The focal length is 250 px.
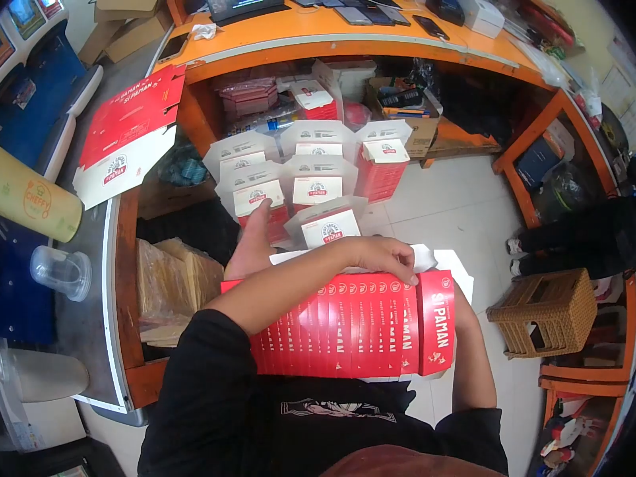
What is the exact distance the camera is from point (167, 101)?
1.258 ft

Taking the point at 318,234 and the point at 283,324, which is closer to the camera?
the point at 283,324

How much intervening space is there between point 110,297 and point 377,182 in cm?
98.4

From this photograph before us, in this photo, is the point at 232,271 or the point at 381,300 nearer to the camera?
the point at 381,300

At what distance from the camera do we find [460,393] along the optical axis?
0.35 meters

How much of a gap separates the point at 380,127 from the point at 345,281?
70.8 cm

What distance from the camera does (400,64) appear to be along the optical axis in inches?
46.23

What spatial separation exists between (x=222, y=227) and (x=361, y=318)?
93.0cm

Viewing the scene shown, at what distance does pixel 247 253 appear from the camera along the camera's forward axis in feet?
1.83

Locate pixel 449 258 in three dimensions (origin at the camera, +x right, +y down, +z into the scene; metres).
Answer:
(0.277, 0.041, 0.462)

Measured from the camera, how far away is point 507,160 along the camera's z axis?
1157 millimetres

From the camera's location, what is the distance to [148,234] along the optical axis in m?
1.11

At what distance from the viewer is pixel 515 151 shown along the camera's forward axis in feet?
3.63

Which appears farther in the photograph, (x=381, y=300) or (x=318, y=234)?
(x=318, y=234)

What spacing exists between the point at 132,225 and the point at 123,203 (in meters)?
0.05

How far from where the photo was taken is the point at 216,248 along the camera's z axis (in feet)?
3.77

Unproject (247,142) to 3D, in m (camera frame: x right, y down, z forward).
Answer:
(-0.261, -0.357, 0.841)

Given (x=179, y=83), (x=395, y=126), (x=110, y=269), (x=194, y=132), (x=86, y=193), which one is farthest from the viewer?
(x=395, y=126)

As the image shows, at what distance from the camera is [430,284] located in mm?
362

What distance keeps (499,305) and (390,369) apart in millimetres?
1096

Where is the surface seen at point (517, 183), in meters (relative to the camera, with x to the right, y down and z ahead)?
(1.237, -0.332, 1.116)

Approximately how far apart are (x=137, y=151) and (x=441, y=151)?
4.449 feet

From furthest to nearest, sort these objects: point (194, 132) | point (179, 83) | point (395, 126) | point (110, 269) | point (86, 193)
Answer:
point (395, 126)
point (194, 132)
point (179, 83)
point (86, 193)
point (110, 269)
